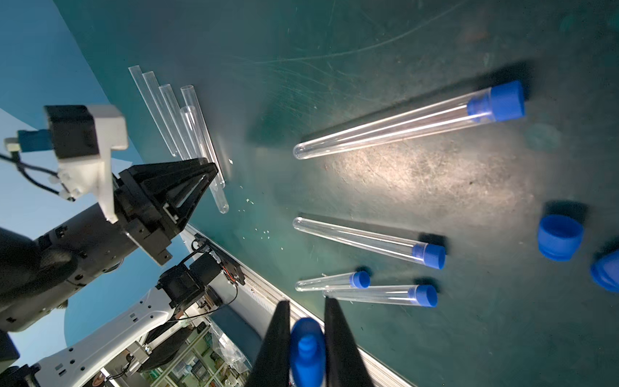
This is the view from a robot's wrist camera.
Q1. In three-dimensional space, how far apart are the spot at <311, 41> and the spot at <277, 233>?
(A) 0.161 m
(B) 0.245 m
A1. B

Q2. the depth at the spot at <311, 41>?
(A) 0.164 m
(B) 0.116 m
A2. A

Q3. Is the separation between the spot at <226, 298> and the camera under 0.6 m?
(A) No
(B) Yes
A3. A

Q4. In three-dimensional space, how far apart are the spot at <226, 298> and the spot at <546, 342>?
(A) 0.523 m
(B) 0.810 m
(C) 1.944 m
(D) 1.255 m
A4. B

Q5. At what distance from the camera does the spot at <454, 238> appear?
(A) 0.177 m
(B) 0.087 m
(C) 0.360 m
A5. A

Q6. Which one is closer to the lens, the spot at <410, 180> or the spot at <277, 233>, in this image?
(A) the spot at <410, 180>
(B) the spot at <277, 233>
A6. A

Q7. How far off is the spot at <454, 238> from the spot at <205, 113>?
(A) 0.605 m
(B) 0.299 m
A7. B

